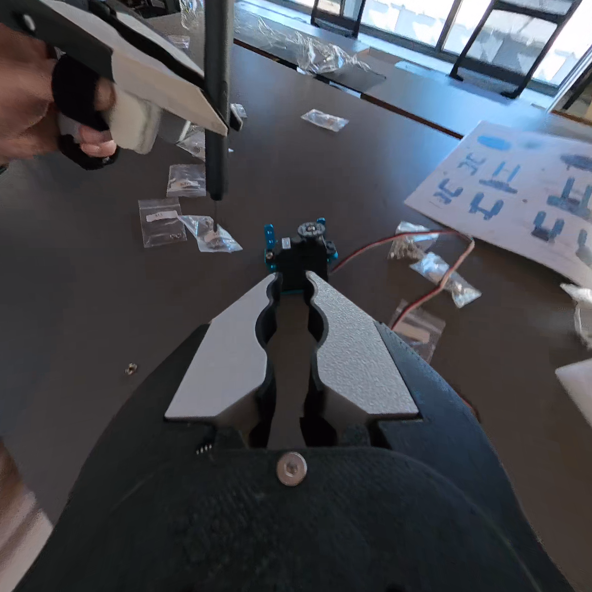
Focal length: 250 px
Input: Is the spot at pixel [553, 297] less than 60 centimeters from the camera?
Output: yep
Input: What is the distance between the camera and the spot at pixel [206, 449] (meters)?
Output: 0.06 meters
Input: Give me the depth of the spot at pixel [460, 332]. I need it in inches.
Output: 8 inches
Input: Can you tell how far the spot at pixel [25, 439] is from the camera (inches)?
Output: 6 inches
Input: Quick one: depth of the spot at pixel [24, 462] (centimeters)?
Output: 15 centimeters
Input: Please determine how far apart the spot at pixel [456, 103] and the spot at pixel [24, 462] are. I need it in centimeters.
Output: 69 centimeters
